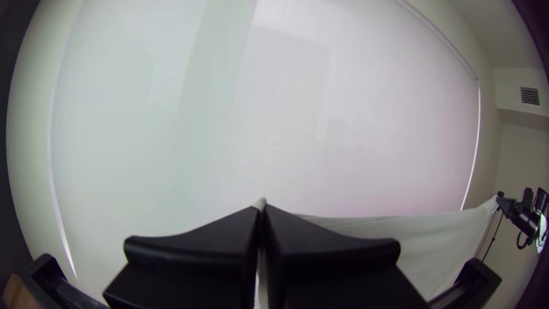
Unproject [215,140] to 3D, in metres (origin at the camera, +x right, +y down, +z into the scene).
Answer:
(-0.094, -0.033, 0.390)

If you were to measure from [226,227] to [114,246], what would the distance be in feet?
1.971

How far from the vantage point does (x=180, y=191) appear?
402 millimetres

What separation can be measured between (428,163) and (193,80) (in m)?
0.675

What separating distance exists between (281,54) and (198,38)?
18.5 cm

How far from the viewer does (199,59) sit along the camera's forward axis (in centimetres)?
36.8

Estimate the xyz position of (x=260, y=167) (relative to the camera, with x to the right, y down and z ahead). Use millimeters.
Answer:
(-3, 21, 404)

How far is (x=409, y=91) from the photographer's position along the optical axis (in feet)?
1.326

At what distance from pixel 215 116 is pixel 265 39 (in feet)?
0.650

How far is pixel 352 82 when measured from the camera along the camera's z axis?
395mm

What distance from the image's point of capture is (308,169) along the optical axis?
1.359ft

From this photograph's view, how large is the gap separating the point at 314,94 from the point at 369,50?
0.662ft

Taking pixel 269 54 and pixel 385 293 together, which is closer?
pixel 385 293

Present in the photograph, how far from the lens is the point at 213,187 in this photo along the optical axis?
1.322 feet

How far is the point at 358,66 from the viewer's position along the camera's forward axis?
1.279 ft

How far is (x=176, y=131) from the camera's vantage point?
38.5 cm

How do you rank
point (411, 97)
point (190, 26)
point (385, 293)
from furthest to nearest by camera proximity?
point (411, 97) → point (190, 26) → point (385, 293)

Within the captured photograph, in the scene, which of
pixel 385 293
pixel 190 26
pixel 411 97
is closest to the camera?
pixel 385 293

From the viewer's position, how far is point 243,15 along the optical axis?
1.174ft

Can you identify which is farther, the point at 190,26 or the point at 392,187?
the point at 392,187

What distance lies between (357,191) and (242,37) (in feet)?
1.445

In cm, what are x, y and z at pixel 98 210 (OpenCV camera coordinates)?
(-46.3, 15.1, 39.9)

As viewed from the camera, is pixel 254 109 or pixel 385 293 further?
pixel 254 109
